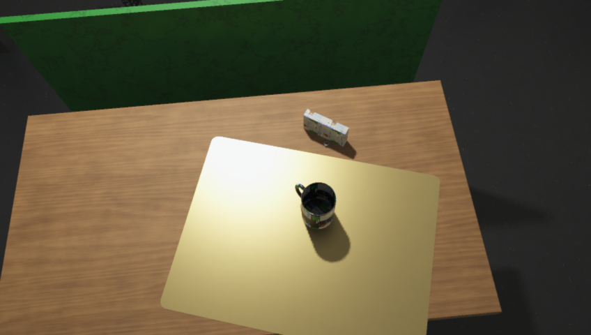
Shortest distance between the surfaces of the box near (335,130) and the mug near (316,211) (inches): 6.1 inches
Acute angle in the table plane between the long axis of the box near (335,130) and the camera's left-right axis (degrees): 29 deg
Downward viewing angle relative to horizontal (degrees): 65 deg
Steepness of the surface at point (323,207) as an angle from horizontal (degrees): 0 deg
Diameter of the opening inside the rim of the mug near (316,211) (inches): 3.0 inches
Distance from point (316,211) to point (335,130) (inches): 8.1 inches
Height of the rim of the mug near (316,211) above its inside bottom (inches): 3.8 inches
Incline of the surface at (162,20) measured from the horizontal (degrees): 90 deg
